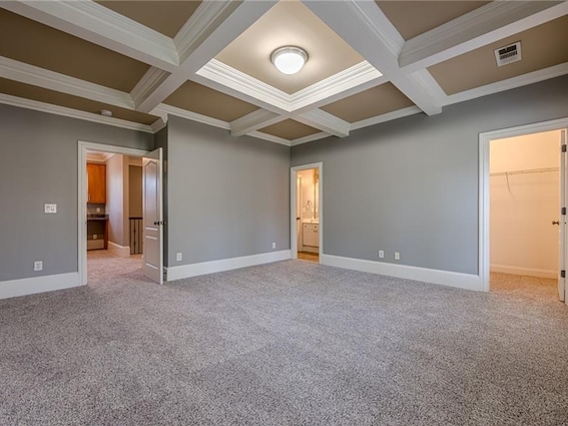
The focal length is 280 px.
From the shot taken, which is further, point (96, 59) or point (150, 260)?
point (150, 260)

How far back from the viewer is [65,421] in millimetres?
1441

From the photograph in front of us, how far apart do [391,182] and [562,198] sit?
6.79 feet

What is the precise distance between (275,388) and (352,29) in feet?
8.88

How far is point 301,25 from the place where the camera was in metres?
2.52

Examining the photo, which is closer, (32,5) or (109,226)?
(32,5)

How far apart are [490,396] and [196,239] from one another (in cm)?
420

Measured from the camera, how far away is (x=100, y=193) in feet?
26.2

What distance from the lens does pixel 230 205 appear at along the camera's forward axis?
5.29m

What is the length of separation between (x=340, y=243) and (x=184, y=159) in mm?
3229

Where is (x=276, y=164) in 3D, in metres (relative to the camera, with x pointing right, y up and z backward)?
(-0.16, 1.07, -6.17)

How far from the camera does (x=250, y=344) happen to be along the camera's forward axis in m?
2.28

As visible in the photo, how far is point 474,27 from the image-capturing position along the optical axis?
7.64 feet

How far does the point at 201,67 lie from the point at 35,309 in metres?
3.24

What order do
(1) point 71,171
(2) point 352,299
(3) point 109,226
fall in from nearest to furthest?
(2) point 352,299
(1) point 71,171
(3) point 109,226

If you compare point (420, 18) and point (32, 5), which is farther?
point (420, 18)

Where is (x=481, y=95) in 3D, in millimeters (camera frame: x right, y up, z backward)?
(2629, 1560, -3700)

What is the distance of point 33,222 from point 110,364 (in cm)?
305

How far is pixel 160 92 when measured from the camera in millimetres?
3373

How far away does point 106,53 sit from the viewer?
9.22ft

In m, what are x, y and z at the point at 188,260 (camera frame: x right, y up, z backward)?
(-1.59, -0.79, -4.64)

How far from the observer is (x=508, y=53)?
9.27ft

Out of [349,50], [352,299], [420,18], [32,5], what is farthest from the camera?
[352,299]
